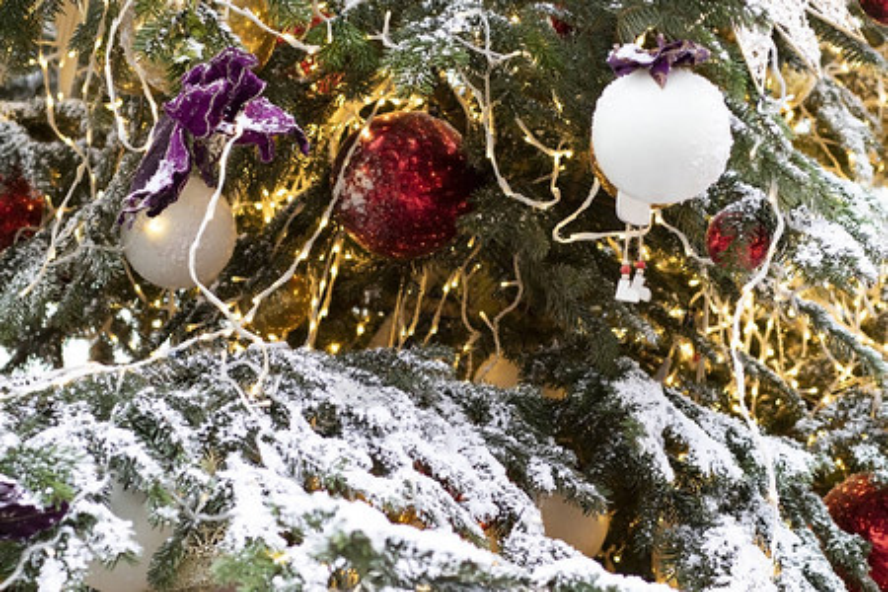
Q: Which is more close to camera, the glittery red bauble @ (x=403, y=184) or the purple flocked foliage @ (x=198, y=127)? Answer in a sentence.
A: Between the glittery red bauble @ (x=403, y=184) and the purple flocked foliage @ (x=198, y=127), the one that comes first in depth is the purple flocked foliage.
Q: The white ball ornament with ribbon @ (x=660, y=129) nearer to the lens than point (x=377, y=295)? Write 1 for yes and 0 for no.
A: 1
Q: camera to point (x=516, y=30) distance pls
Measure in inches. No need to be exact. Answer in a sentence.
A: From the viewpoint of this photo, point (x=516, y=30) is 54in away.
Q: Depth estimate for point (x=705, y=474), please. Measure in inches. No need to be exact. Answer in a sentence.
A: Seen from the camera, point (x=705, y=474) lies at a depth of 55in.
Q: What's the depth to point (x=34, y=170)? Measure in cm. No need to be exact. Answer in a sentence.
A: Point (x=34, y=170) appears at a camera distance of 166cm.
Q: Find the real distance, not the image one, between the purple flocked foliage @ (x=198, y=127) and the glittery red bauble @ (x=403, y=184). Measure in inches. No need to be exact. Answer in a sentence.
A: A straight line from the purple flocked foliage @ (x=198, y=127) to the glittery red bauble @ (x=403, y=184) would be 9in long.
